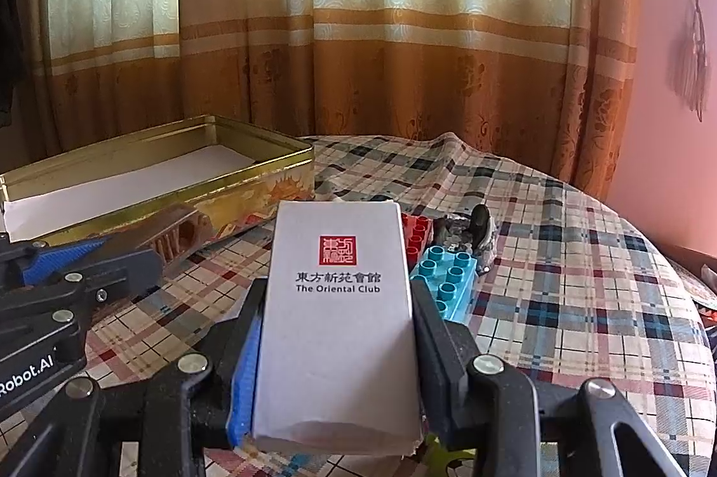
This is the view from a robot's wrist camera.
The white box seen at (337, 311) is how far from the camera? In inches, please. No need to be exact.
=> 4 inches
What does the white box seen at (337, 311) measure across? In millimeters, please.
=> 39 millimeters
